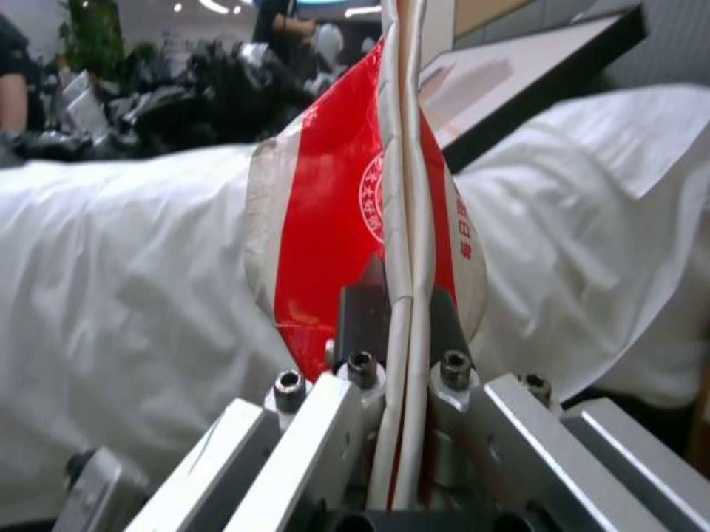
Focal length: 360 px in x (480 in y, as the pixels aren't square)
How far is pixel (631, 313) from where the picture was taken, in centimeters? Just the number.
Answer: 37.5
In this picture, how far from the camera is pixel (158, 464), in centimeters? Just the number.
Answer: 36.7
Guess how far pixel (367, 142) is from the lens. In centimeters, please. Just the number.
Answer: 15.3
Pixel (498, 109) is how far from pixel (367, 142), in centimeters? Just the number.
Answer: 36.8
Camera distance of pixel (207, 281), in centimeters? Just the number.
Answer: 32.5
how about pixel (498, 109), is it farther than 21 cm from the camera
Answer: yes
